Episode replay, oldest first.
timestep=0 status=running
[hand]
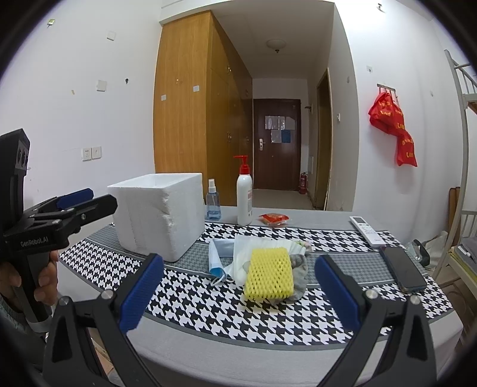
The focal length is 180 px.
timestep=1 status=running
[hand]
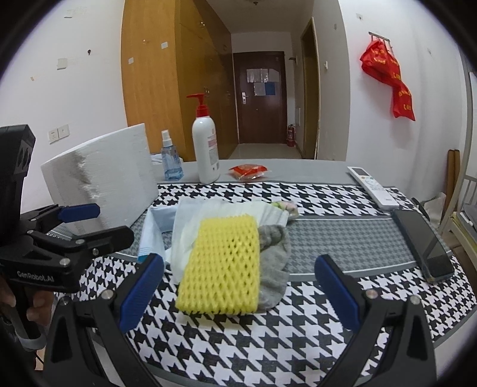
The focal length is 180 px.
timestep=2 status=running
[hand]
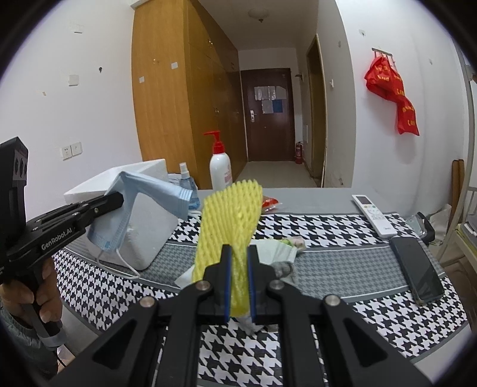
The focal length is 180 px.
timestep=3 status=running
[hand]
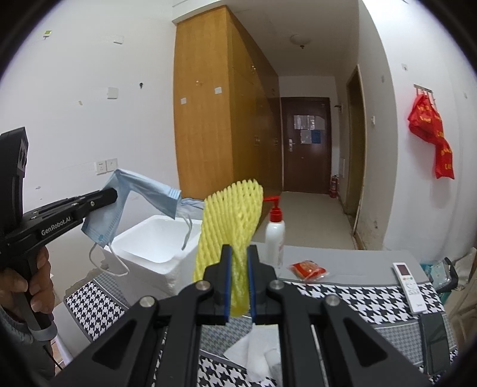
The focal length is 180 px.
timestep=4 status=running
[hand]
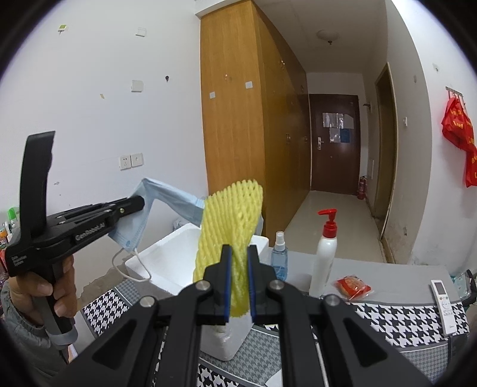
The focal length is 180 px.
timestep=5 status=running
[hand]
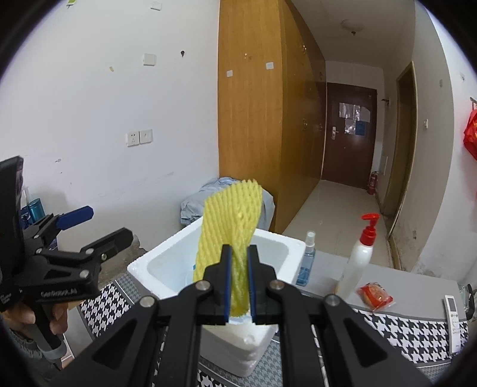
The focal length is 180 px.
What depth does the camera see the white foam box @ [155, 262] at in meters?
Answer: 0.21 meters.
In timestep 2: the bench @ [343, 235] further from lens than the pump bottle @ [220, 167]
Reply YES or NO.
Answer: NO.
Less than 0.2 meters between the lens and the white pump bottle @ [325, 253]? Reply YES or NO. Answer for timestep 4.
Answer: NO.
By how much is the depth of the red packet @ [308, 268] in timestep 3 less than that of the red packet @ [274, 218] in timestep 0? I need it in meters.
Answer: 0.12 meters.
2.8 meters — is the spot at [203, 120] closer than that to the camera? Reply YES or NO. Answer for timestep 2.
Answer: YES.
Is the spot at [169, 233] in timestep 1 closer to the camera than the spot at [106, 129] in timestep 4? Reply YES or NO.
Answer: YES.
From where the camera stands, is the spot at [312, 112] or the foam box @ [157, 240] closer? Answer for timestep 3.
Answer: The foam box @ [157, 240].
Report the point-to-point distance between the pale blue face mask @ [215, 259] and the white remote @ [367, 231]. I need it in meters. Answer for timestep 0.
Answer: 0.41 meters.
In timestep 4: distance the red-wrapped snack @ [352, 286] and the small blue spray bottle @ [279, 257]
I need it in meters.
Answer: 0.19 meters.
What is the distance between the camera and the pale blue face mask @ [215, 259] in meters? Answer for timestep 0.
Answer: 0.30 meters.
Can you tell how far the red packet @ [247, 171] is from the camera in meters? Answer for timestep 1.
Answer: 0.39 meters.
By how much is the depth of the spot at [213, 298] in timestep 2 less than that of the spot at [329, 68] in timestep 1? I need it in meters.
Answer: 1.08 meters.
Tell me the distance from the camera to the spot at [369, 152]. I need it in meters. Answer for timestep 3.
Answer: 1.47 meters.
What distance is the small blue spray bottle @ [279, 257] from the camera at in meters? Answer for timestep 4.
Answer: 0.39 meters.
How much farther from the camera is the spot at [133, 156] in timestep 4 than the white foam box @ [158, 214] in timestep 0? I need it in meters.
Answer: 0.71 meters.
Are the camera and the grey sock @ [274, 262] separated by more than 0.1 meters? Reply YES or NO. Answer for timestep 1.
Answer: YES.
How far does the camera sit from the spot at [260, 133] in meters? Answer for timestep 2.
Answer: 3.66 meters.
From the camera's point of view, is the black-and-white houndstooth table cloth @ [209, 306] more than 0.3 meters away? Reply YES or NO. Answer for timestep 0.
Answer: NO.
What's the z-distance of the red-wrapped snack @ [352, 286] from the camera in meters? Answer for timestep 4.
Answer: 0.32 meters.
